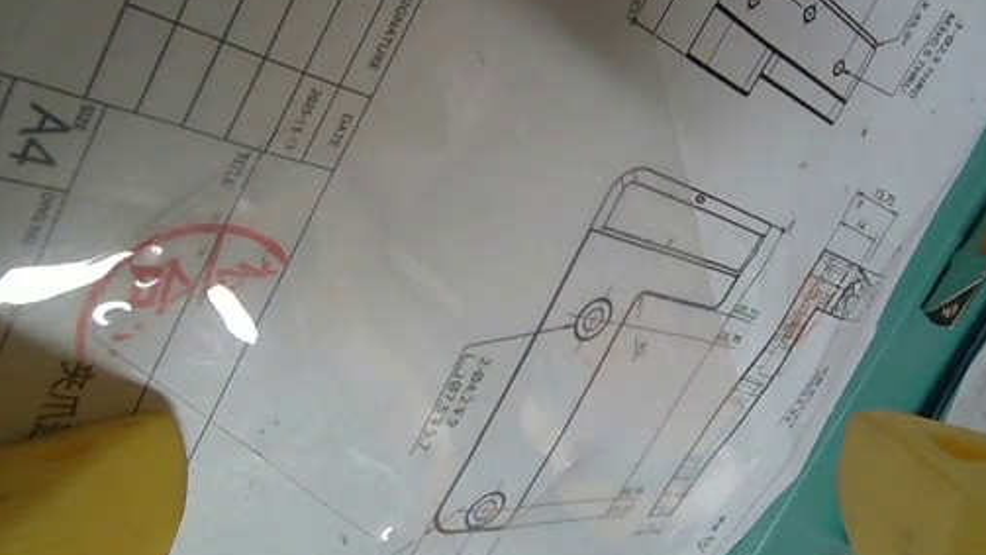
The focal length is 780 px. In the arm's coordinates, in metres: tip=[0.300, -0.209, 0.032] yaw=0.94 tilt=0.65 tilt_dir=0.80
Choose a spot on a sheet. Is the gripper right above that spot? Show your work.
Sheet: pixel (449, 97)
Spot straight below the gripper: (422, 354)
Error right in the image: about 0.006 m
Error up in the image: about 0.037 m
Image right, in the arm's axes = (cos(yaw), sin(yaw)) = (cos(0.94), sin(0.94)) = (0.590, 0.808)
Image up, in the arm's axes = (-sin(yaw), cos(yaw)) = (-0.808, 0.590)
Move = error right * image right + error up * image up = 0.006 * (0.590, 0.808) + 0.037 * (-0.808, 0.590) = (-0.026, 0.027) m
New position = tip + move = (0.300, -0.209) + (-0.026, 0.027) = (0.274, -0.182) m
Distance to move = sqrt((-0.026)^2 + 0.027^2) = 0.037 m
Lined up (within 0.02 m)? 0.037 >= 0.02, so no
